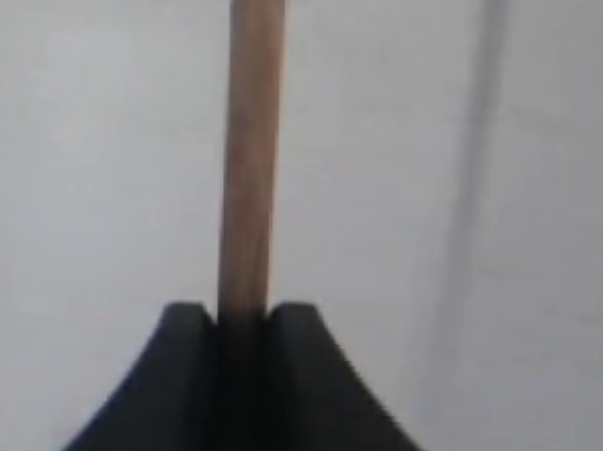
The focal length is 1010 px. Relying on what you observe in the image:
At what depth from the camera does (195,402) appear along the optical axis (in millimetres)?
93

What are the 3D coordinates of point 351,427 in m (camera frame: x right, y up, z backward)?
(0.004, -0.017, -0.090)

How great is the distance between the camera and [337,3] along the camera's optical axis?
0.906ft

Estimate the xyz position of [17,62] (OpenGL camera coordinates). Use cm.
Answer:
(-8.0, 4.6, -27.8)

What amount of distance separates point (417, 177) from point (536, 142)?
0.03 m

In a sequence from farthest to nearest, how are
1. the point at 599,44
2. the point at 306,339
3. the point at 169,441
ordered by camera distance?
1. the point at 599,44
2. the point at 306,339
3. the point at 169,441

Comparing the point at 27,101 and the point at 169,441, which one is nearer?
the point at 169,441

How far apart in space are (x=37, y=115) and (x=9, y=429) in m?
0.09

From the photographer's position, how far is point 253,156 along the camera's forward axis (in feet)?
0.35

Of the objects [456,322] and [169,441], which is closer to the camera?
[169,441]

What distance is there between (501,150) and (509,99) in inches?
0.55

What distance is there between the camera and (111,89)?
0.28m

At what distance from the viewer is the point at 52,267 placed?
11.10 inches

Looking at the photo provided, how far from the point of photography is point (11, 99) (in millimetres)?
279

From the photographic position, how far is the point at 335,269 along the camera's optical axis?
0.28 m

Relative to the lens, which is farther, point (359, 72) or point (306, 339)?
point (359, 72)

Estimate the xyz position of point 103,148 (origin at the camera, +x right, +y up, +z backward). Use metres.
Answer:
(-0.055, 0.021, -0.280)

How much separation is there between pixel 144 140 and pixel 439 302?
92mm

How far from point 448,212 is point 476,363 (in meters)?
0.04

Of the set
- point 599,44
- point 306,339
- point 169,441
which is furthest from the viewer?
point 599,44

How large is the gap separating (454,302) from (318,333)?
0.17 metres

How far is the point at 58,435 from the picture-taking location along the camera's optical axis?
11.20 inches

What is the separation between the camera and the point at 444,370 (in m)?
0.28
